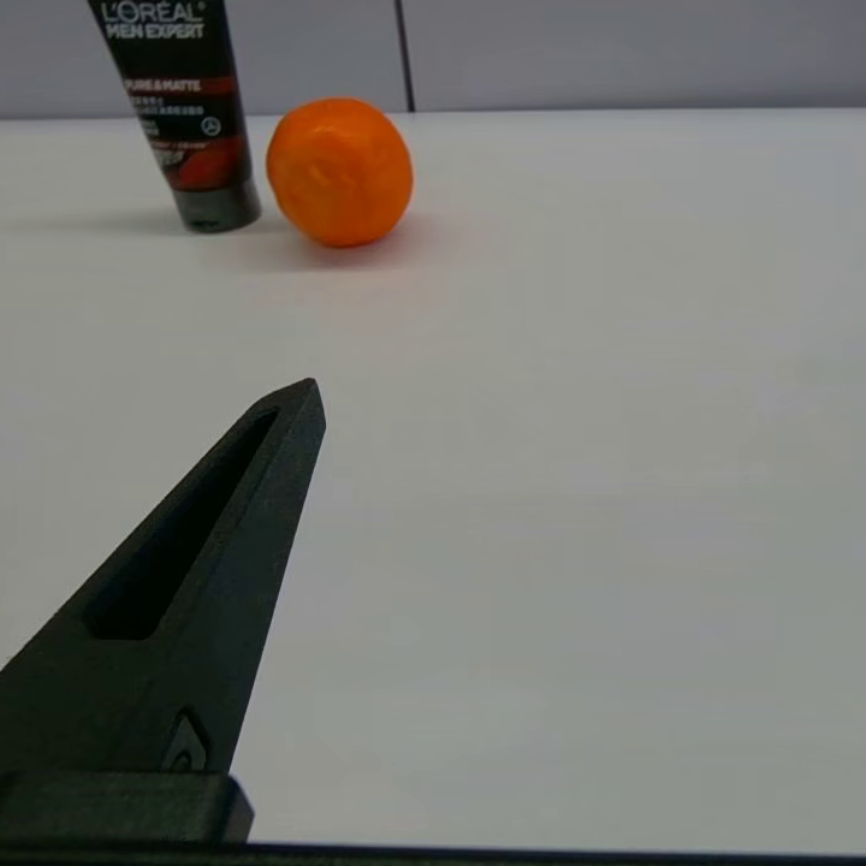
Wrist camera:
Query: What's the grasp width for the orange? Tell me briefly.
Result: Around 7.3 cm, I'd say.
